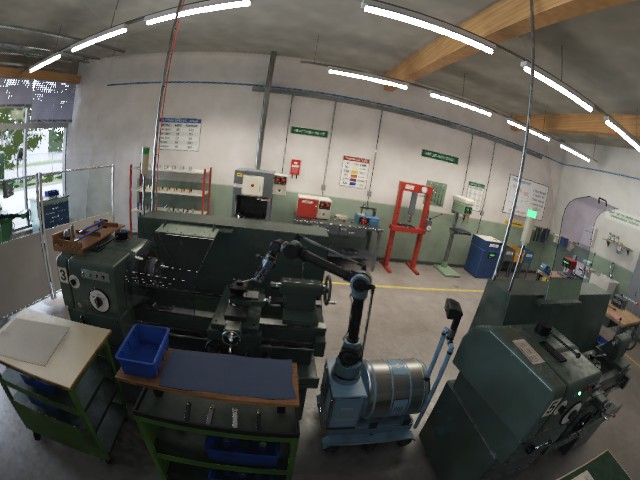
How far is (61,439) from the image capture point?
1109 millimetres

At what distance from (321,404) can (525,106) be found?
19.879 feet

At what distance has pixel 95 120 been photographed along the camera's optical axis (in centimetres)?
461.4

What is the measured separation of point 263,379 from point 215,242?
1.384 m

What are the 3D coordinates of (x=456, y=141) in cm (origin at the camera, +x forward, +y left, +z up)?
(554.1, -284.1, 205.0)

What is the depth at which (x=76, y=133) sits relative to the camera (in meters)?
4.614

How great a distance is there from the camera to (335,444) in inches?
68.66

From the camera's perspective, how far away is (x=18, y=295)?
2163 millimetres

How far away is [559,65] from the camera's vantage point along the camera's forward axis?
2371 mm

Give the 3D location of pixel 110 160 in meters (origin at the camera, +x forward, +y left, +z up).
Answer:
(4.919, 4.289, 1.627)

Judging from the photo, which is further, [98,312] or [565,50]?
[565,50]

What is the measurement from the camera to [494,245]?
18.589ft

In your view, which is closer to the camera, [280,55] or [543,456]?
[543,456]

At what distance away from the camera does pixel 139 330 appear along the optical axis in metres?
1.171

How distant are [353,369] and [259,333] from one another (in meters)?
0.632

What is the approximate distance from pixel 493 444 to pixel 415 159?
5.261 metres

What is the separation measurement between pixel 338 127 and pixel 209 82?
2549mm

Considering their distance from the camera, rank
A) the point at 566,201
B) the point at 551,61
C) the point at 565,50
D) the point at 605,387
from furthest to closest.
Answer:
the point at 566,201 → the point at 551,61 → the point at 565,50 → the point at 605,387

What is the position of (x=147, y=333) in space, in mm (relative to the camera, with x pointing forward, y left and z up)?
(1181, 801, -434)

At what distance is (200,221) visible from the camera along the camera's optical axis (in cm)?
226.3

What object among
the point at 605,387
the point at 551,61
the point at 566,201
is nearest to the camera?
the point at 605,387

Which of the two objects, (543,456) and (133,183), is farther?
(133,183)

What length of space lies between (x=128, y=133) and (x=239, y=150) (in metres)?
2.390
